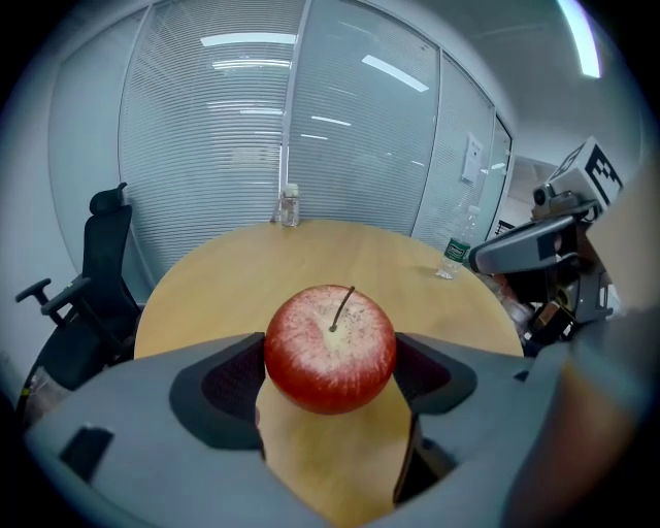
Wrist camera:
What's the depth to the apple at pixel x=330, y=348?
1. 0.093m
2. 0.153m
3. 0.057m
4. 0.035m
3. 0.057m
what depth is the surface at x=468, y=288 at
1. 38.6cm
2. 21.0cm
1. 38.6cm
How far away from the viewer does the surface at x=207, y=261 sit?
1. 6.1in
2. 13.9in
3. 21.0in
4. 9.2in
2. 13.9in
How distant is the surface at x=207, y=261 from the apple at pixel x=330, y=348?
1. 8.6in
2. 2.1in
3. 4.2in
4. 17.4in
4. 17.4in
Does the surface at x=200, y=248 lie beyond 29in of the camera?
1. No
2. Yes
1. No
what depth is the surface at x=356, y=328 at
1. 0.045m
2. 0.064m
2. 0.064m
